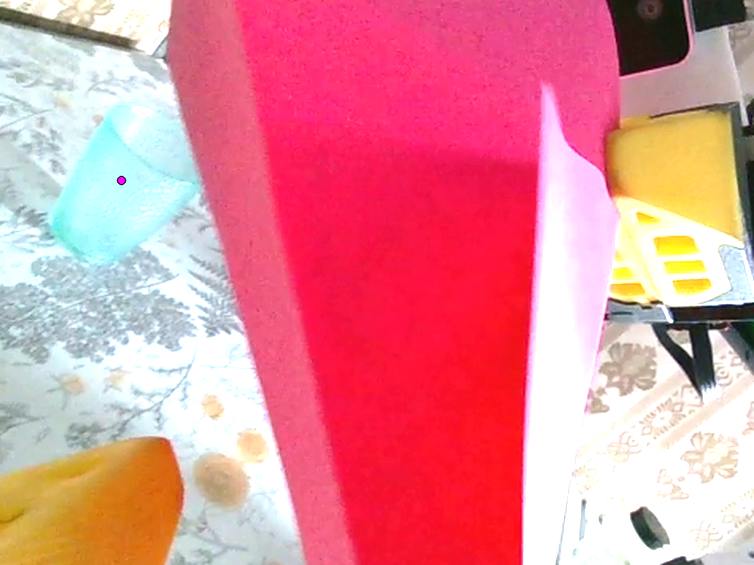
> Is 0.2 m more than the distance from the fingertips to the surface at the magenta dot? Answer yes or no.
No.
